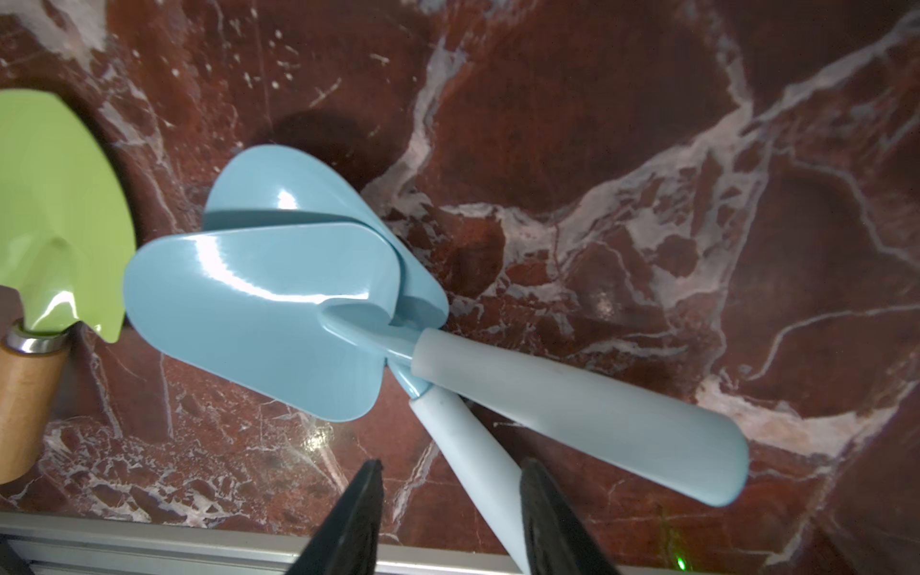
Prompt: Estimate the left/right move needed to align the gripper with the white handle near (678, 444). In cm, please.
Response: Right: 5.7 cm

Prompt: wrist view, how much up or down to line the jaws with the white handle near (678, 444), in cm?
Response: Up: 1.9 cm

